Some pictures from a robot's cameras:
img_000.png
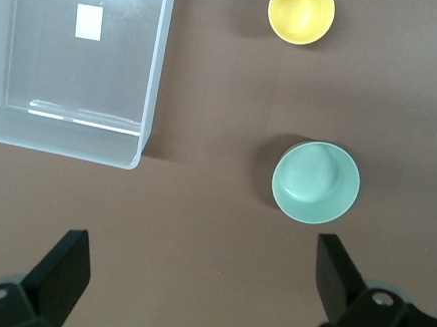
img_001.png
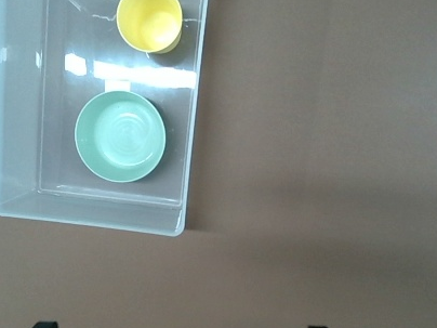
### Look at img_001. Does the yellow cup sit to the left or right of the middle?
left

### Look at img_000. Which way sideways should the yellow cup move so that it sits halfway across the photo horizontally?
left

